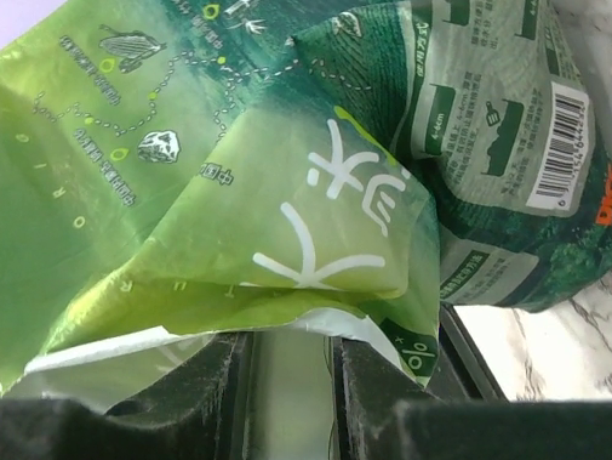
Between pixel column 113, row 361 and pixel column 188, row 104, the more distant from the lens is pixel column 188, row 104.
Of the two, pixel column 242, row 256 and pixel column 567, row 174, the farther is pixel column 567, row 174.
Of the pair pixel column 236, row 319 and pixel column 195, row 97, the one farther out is pixel column 195, row 97.
